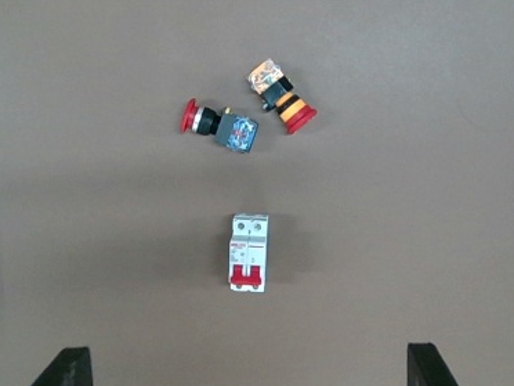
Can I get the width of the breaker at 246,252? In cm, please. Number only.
3.9
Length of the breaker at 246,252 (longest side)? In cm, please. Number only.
7.7
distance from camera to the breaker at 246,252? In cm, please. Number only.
53.4
